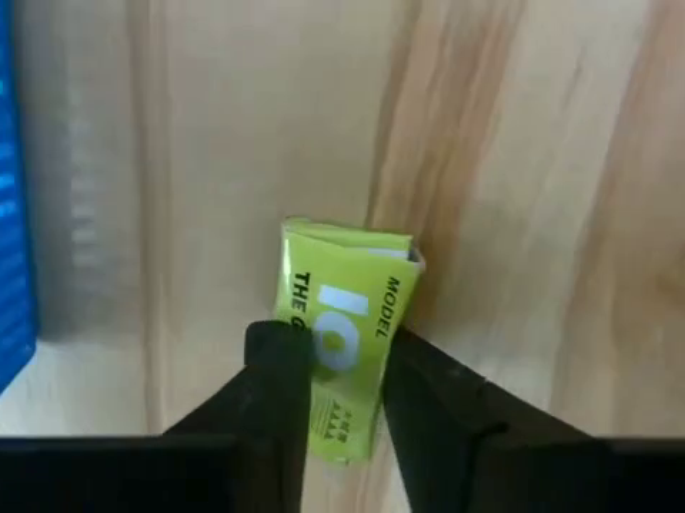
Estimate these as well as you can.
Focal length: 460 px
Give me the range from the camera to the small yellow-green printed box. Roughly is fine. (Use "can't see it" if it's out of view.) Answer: I'd estimate 9 centimeters.
